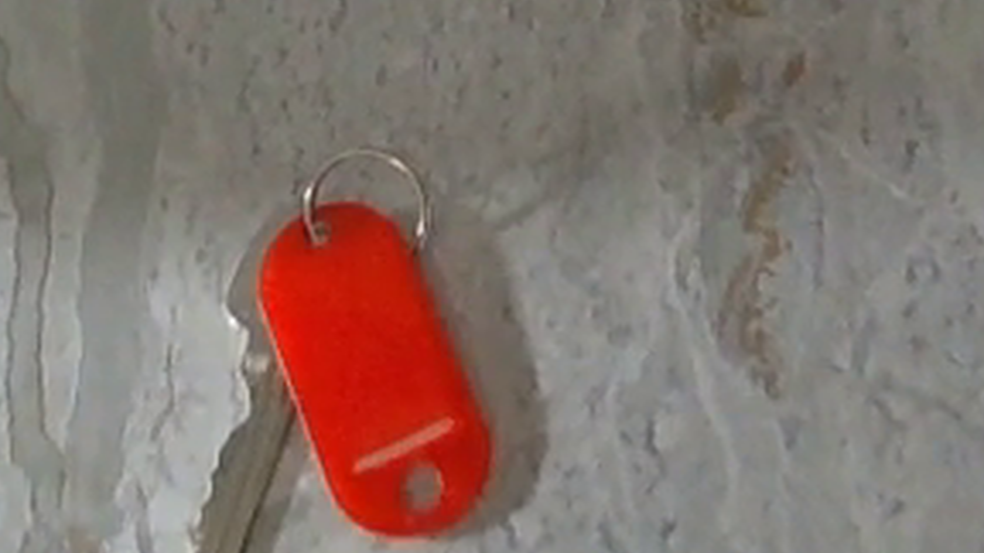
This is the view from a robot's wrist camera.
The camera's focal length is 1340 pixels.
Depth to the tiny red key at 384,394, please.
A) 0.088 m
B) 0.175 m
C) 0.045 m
B
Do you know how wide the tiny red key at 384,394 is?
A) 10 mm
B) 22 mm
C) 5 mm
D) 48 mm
B
